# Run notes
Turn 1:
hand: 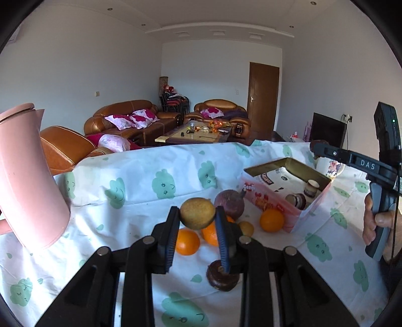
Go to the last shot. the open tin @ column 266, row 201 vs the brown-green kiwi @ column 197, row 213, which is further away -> The open tin
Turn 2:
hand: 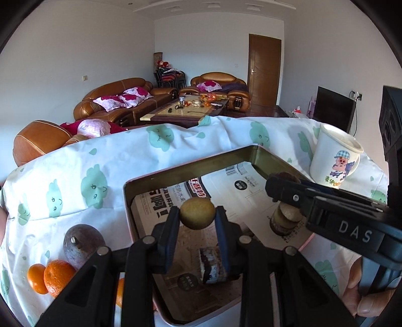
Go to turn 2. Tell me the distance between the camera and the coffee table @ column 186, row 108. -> Roughly 1.674m
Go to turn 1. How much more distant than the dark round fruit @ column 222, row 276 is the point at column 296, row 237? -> Roughly 0.063m
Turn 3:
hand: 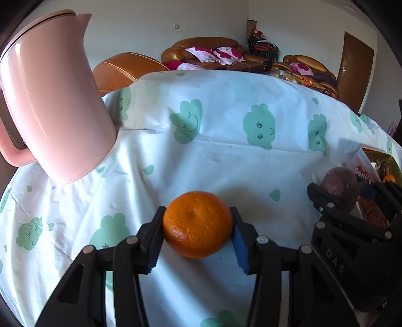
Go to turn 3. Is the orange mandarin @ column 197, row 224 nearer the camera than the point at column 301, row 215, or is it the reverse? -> The orange mandarin @ column 197, row 224
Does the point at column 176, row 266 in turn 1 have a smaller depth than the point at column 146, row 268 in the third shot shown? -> No
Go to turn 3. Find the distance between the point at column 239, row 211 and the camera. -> Roughly 0.125m
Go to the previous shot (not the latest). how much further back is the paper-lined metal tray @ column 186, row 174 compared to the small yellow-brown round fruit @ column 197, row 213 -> Roughly 0.089m
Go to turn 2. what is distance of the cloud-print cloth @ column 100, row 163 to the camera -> Roughly 0.188m
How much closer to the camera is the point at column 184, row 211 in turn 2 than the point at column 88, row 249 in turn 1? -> 0.044m
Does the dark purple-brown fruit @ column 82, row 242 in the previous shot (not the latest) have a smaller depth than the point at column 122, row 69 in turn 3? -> Yes
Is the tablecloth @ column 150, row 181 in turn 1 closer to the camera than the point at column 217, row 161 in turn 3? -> No
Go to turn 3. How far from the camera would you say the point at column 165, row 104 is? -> Roughly 0.193m
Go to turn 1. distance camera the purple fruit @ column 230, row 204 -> Roughly 0.216m
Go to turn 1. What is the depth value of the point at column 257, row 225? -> Roughly 0.224m
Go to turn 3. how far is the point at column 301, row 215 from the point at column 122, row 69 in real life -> Roughly 1.116m
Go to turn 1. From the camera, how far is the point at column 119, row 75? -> Roughly 2.407m
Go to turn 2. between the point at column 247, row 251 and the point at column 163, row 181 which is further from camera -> The point at column 163, row 181
